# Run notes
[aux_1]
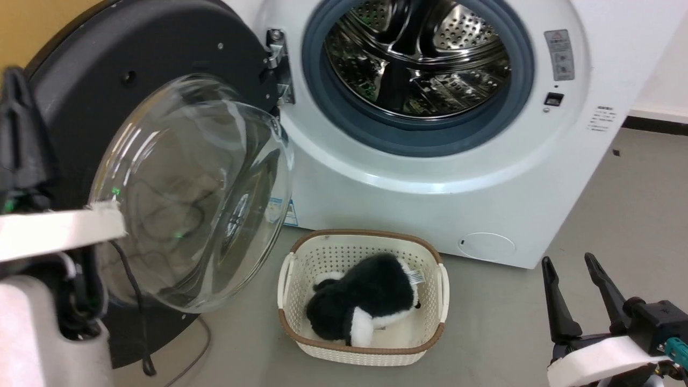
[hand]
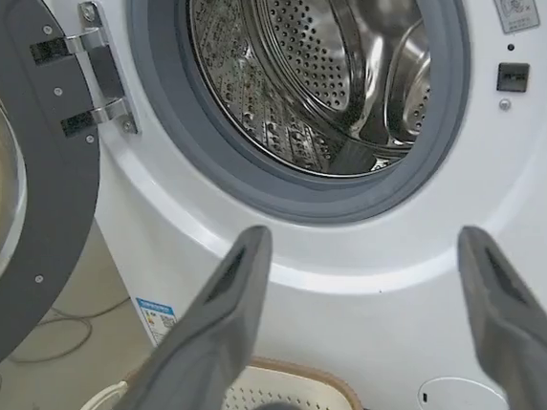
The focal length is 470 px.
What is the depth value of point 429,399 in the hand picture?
537 mm.

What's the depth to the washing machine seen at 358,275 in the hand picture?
507 mm.

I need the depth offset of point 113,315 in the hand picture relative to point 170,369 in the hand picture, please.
871 mm.

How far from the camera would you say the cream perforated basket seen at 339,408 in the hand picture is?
507 mm.

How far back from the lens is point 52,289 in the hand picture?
533 mm.

